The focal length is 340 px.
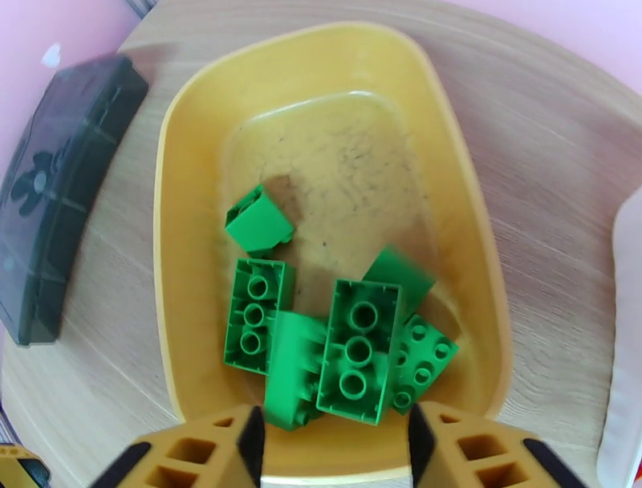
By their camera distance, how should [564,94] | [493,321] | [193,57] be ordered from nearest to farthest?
1. [493,321]
2. [564,94]
3. [193,57]

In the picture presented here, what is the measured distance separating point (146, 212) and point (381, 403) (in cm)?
23.0

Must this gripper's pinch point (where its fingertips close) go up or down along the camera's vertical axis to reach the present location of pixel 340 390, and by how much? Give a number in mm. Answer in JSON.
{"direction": "down", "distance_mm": 18}

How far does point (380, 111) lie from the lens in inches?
8.64

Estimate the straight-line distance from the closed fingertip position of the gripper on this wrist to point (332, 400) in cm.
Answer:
7.2

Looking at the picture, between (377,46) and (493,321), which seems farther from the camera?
(377,46)

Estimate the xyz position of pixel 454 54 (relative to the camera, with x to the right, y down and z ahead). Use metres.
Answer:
(0.101, -0.163, 0.225)

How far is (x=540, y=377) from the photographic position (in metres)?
0.170

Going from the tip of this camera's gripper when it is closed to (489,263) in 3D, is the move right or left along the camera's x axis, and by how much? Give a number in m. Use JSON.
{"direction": "right", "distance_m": 0.064}

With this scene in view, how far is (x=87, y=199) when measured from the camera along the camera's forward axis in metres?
0.262

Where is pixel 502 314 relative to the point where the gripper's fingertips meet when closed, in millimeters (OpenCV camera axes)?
(69, -24, 35)

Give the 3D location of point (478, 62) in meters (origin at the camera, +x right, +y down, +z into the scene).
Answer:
(0.120, -0.155, 0.220)

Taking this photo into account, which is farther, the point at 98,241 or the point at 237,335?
the point at 98,241

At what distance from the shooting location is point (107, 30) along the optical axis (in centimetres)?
33.2

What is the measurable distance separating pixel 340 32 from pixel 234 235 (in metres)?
0.142

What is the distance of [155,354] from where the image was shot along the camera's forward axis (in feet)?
0.728

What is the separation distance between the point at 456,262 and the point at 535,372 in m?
0.092

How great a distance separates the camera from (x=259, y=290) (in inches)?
7.74

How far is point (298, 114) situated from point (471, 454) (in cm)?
23.2

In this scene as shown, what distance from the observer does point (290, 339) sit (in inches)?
6.66

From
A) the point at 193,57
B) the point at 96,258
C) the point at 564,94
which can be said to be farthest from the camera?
the point at 193,57

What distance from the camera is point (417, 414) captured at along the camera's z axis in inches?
3.24

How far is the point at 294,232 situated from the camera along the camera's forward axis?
0.212 meters

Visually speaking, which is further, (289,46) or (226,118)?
(226,118)

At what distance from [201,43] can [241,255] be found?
0.246 metres

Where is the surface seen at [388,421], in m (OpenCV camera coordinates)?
(0.032, 0.094, 0.169)

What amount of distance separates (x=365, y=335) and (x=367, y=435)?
5.8 centimetres
